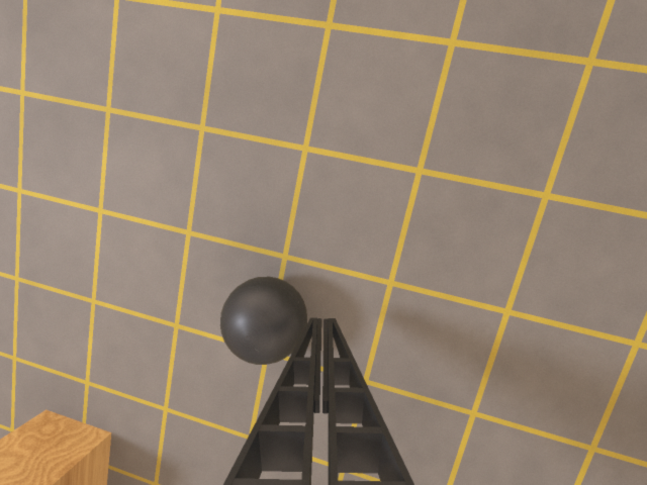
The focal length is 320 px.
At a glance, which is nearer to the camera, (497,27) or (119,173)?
(497,27)

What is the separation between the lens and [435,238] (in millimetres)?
155

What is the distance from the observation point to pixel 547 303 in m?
0.15

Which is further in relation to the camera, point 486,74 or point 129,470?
point 129,470

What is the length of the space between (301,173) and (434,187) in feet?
0.21

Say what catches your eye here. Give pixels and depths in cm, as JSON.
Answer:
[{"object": "ball", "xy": [263, 320], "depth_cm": 13.4}]

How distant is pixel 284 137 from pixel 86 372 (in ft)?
0.64

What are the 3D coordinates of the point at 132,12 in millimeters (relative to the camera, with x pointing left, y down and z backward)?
(99, -119, -165)

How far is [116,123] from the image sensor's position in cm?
17.5

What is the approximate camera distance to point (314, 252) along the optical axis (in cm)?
16.6

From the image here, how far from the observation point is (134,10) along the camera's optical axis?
16.4 cm

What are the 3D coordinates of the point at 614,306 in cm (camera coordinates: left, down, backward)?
(-13.3, 2.9, -14.5)

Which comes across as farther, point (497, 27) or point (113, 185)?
point (113, 185)

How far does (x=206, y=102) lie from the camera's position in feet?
0.54

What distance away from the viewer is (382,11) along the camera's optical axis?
144mm

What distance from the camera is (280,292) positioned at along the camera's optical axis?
5.62 inches

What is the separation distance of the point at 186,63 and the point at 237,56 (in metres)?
0.03

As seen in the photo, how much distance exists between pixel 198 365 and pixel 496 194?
18.7 centimetres
